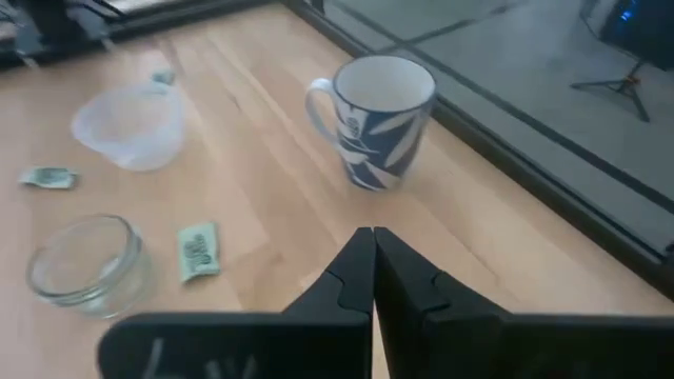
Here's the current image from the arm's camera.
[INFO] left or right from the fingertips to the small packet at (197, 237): Left
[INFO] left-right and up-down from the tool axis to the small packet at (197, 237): 139 mm left; 97 mm down
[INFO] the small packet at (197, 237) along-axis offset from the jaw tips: 181 mm
